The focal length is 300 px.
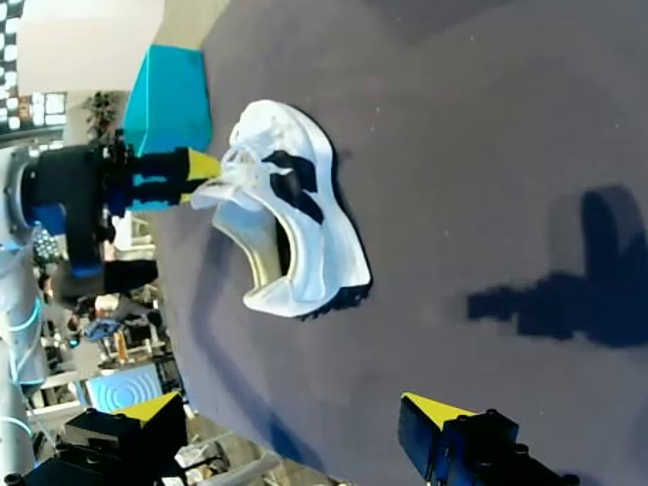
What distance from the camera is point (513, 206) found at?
20.8 cm

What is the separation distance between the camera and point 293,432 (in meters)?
0.43

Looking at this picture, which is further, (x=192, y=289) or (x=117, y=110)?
(x=117, y=110)

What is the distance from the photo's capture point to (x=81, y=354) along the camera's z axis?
156.21 inches

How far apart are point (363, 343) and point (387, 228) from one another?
13.2cm

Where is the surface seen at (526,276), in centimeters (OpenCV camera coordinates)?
(16.5, 2.0, 20.1)

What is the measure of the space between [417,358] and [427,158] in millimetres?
194

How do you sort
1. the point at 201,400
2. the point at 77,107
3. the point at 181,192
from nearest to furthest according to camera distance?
1. the point at 181,192
2. the point at 201,400
3. the point at 77,107

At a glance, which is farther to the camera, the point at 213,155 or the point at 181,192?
the point at 213,155

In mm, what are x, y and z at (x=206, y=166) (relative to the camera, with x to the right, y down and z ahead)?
(-108, -75, 262)

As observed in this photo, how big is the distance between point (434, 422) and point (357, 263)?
23.7cm

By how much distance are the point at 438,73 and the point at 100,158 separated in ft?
1.01

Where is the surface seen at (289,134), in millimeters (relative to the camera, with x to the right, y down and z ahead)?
(-37, -125, 325)

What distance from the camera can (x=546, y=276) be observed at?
18.9cm

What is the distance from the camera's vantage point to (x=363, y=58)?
29.8 centimetres

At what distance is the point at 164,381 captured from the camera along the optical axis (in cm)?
294.7

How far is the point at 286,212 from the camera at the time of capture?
10.90 inches

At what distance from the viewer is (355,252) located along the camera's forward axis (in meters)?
0.31

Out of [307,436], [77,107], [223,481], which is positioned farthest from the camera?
[77,107]

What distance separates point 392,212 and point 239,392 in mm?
500

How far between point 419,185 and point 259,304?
185 mm

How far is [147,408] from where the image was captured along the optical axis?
74 mm

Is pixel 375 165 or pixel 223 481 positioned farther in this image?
pixel 223 481
